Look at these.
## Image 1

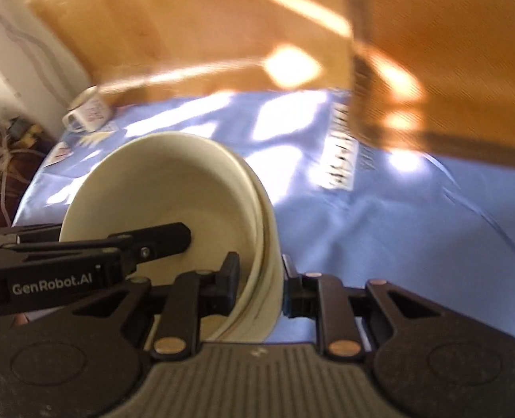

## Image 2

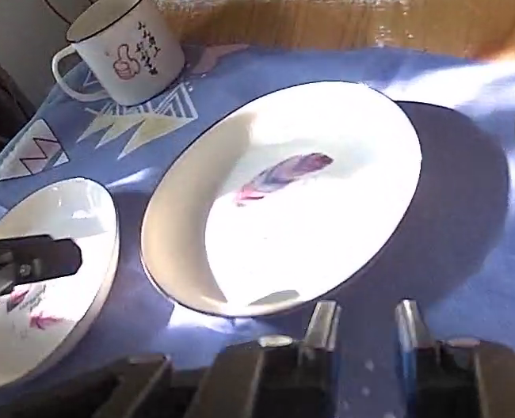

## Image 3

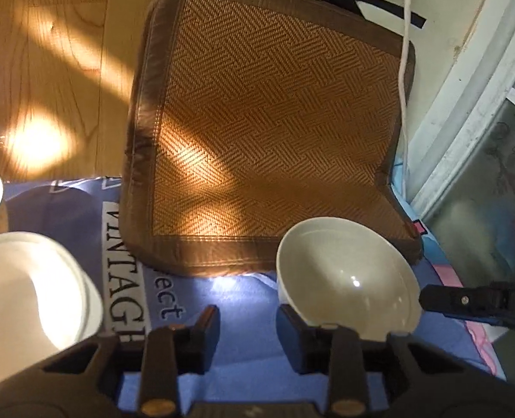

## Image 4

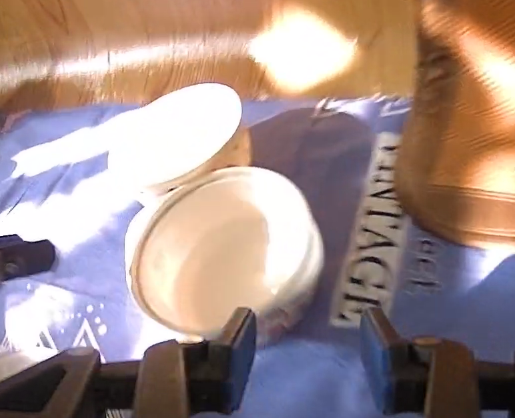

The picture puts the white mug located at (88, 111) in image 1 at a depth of 60.7 centimetres.
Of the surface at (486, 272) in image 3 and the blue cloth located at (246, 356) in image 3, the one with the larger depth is the surface at (486, 272) in image 3.
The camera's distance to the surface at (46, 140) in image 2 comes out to 56.3 centimetres.
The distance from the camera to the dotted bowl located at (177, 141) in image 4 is 37.4 centimetres.
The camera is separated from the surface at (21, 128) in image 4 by 61.8 centimetres.
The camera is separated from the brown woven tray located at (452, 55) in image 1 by 33.6 centimetres.
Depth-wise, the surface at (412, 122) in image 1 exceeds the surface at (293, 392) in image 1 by 30.7 centimetres.
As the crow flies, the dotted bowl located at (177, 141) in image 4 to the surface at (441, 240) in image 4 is 20.5 centimetres.
